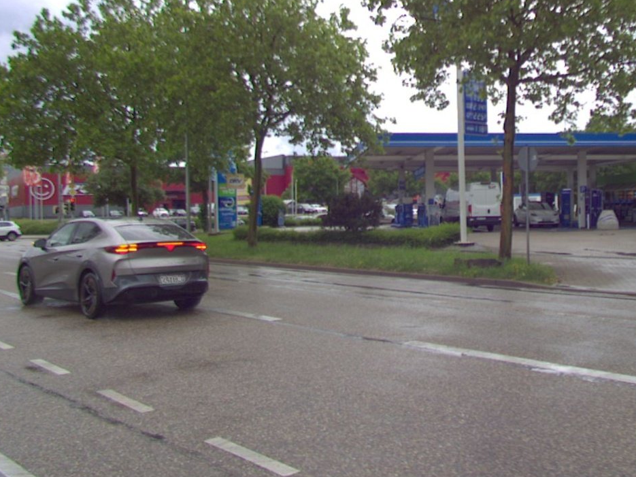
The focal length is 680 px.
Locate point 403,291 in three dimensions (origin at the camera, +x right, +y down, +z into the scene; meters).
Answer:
(1.92, 1.14, 14.96)

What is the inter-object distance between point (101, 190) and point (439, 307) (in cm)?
6404

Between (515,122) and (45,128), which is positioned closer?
(515,122)

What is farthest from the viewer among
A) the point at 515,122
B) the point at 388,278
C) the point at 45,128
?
the point at 45,128

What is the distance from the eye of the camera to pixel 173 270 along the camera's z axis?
10515 mm

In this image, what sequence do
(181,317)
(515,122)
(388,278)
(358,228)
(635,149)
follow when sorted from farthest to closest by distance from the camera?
(635,149) → (358,228) → (388,278) → (515,122) → (181,317)

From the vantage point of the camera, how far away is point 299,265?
22456 millimetres

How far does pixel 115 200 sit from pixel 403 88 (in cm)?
5606

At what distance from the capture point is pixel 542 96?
16.5 metres

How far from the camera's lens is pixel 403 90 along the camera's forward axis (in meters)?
21.7

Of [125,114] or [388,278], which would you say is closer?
[388,278]

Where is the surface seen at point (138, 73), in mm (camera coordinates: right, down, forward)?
(-6666, -6076, 26756)

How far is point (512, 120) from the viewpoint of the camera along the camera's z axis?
17.3 metres

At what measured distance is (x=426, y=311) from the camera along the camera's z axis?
37.4ft

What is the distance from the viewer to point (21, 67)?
3367 centimetres

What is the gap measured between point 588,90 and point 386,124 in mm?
12739

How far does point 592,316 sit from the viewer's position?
10.4m

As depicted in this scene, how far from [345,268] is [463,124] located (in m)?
8.22

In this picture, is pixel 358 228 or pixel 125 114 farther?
pixel 125 114

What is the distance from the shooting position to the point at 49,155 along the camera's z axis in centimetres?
3238

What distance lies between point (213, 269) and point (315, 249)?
16317 millimetres

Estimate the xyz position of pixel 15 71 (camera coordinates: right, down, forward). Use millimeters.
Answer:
(-13413, -7356, 32624)

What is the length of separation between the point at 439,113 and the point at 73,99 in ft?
74.3
